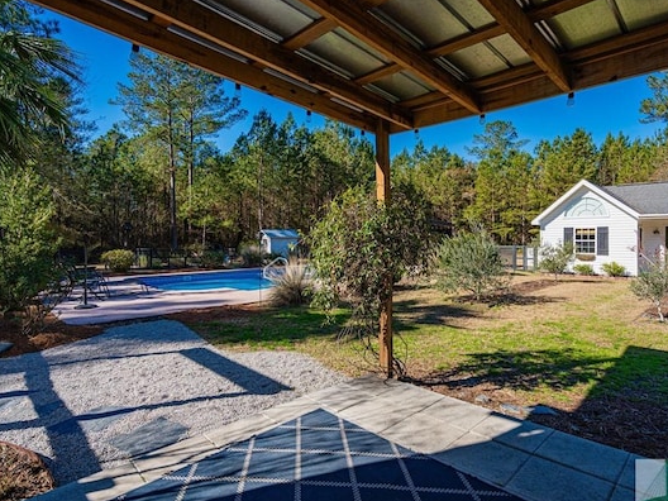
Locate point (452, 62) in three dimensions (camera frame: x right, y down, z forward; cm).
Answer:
(104, -165, 313)

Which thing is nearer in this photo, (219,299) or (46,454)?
(46,454)

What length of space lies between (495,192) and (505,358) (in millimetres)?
24835

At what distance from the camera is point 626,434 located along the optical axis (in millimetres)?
2830

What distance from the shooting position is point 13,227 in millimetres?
6396

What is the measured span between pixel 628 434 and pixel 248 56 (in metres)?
4.16

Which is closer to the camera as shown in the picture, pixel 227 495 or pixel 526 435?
pixel 227 495

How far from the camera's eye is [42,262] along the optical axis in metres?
6.45

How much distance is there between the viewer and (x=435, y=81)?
304cm

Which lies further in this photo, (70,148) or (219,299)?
(70,148)

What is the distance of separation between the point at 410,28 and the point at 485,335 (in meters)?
5.04

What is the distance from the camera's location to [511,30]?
2223 millimetres

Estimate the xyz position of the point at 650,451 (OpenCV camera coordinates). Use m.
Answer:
(2.35, 1.48, 2.59)

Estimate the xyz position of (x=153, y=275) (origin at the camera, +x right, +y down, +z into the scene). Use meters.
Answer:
(-7.72, 1.05, 16.57)

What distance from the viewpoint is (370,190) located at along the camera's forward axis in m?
4.03

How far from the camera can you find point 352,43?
285 cm

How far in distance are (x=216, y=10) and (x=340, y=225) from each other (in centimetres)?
203

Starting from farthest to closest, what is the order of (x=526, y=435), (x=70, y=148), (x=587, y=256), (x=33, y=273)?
(x=70, y=148) → (x=587, y=256) → (x=33, y=273) → (x=526, y=435)

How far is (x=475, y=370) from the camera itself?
445cm

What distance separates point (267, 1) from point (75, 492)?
332 cm

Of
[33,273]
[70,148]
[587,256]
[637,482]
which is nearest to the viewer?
[637,482]

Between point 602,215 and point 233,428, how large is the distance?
1614cm

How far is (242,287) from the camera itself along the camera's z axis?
1387cm
